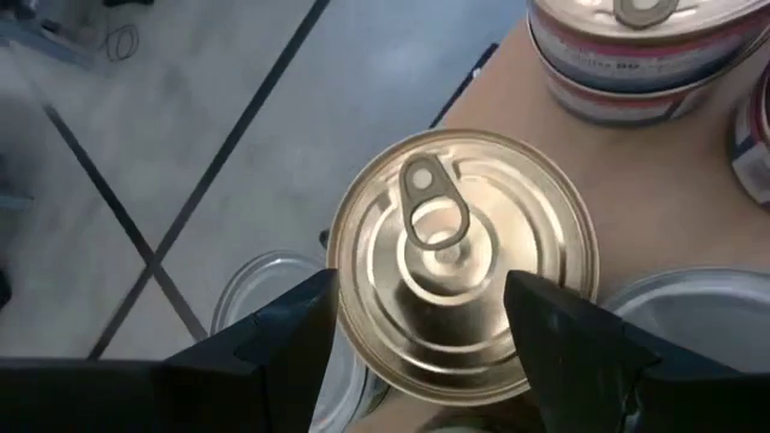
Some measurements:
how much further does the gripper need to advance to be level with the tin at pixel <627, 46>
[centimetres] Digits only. 2.7
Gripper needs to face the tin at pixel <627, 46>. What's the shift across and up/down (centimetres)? 6.0 to the right, then 6.5 up
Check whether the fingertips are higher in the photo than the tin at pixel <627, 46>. no
